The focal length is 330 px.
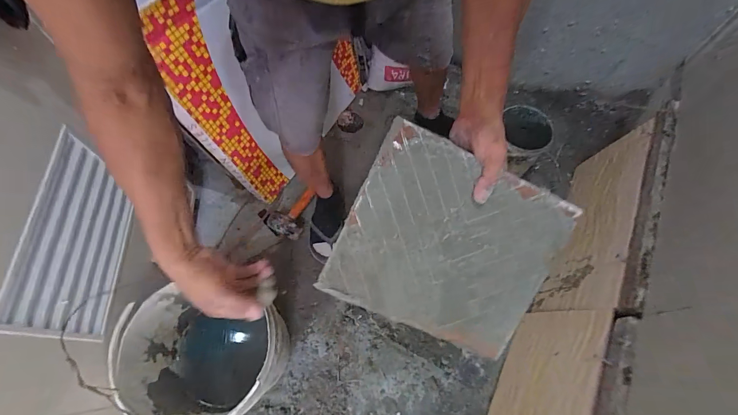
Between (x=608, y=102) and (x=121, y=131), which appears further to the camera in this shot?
(x=608, y=102)

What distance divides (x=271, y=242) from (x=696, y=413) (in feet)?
3.360

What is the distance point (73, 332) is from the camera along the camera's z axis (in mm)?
573

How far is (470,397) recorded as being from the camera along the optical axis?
90.6 cm

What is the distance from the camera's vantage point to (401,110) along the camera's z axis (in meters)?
1.377

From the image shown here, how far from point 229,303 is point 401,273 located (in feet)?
0.774

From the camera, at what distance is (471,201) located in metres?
0.456

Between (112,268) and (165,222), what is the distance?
381 millimetres

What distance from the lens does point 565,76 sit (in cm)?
140.6

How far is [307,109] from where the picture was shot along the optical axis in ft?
2.135

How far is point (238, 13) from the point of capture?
0.555 m

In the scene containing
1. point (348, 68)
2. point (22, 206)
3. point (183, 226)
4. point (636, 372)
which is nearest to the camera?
point (183, 226)

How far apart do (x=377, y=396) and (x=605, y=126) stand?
1.340 meters

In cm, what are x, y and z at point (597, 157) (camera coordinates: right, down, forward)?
(81.6, -17.8, 118.8)

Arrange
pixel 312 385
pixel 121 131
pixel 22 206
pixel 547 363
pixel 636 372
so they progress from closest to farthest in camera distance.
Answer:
pixel 121 131 < pixel 22 206 < pixel 636 372 < pixel 547 363 < pixel 312 385

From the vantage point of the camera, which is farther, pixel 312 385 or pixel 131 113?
pixel 312 385

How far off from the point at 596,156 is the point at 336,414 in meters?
1.209

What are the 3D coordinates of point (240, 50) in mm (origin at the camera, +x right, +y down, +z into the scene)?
(-232, -284, 602)

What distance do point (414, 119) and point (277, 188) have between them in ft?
1.992

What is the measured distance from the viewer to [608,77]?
131.7 cm

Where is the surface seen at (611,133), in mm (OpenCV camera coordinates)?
(978, -299, 1342)

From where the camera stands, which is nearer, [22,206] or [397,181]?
[397,181]

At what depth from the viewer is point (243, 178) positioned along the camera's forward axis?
101.3 cm
